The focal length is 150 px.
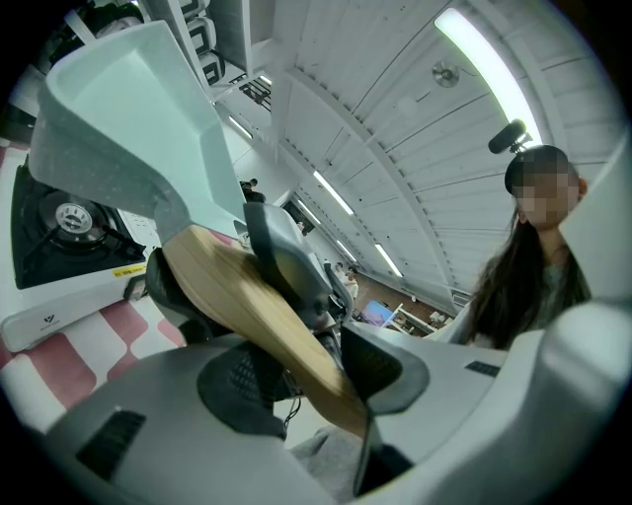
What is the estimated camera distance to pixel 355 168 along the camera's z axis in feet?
8.049

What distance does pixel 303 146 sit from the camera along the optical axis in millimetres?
2977

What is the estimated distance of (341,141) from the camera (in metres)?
2.152

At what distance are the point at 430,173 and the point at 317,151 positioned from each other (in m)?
2.239

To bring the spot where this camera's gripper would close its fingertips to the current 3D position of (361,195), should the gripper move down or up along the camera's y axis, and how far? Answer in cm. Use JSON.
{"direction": "up", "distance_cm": 126.2}

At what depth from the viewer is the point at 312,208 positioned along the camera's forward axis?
171.75 inches

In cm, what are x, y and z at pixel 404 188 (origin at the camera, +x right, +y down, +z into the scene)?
(127.9, -92.8, 187.7)

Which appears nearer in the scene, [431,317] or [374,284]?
[431,317]

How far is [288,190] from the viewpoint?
13.498 feet

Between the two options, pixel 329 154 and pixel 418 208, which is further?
pixel 329 154

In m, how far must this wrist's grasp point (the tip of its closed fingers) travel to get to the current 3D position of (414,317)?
3.855

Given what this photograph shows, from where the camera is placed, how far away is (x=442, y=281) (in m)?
2.706

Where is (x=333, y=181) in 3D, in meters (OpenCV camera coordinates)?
(0.420, -1.698, 3.354)

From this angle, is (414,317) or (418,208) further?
(414,317)

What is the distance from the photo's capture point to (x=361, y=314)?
3.934 metres

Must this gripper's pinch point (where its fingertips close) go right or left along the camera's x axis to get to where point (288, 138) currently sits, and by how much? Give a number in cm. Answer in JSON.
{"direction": "left", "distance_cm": 65.5}

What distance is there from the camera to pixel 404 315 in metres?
3.205

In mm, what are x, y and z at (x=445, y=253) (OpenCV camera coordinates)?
(2373, 19, 2223)

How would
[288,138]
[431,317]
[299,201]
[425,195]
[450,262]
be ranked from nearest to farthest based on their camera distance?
1. [425,195]
2. [450,262]
3. [431,317]
4. [288,138]
5. [299,201]

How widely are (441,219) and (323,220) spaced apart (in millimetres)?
3135

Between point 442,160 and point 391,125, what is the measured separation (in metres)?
0.722

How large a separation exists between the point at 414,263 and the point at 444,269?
3.206ft

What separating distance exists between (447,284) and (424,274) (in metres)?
0.806

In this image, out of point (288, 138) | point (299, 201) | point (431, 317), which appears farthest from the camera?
point (299, 201)

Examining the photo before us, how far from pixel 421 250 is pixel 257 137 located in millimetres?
5198

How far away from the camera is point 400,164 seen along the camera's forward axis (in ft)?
5.625

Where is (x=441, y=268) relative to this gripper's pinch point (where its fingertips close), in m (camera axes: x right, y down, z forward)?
(2.355, 0.244, 2.197)
